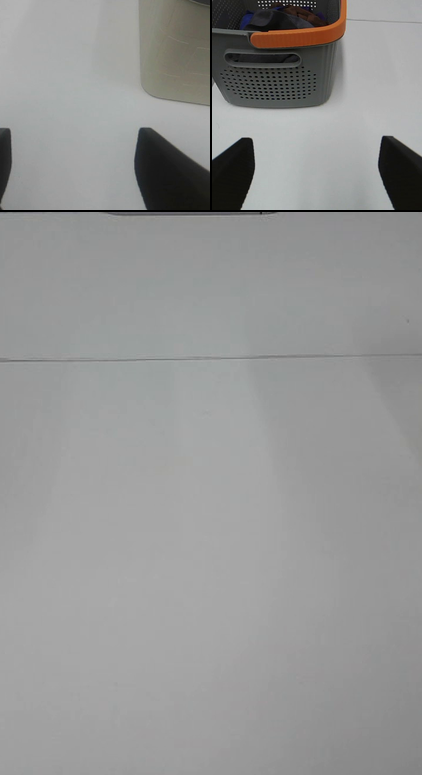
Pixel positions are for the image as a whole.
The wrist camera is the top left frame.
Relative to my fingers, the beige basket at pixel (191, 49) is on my right.
